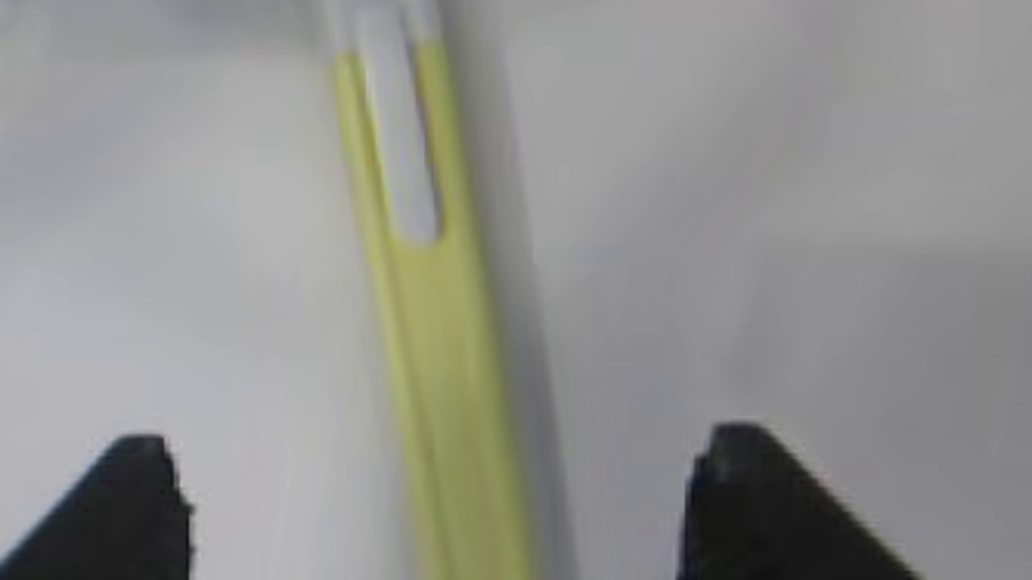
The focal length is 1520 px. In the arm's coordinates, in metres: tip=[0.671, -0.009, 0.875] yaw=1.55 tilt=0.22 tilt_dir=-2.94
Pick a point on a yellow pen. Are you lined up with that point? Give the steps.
Yellow pen: pixel (382, 13)
Going straight down, the gripper lands at: (443, 241)
Offset right in the image ≈ -0.008 m
Offset up in the image ≈ 0.029 m
Image right, in the arm's axes = (cos(yaw), sin(yaw)) = (cos(1.55), sin(1.55)) = (0.021, 1.000)
Image up, in the arm's axes = (-sin(yaw), cos(yaw)) = (-1.000, 0.021)
Move = offset right × image right + offset up × image up = -0.008 × (0.021, 1.000) + 0.029 × (-1.000, 0.021) = (-0.029, -0.007) m
New position = tip + move = (0.671, -0.009) + (-0.029, -0.007) = (0.642, -0.016) m
Length of the move = √((-0.029)² + (-0.007)²) = 0.030 m
Lined up (within 0.02 m)? 0.030 ≥ 0.02, so no
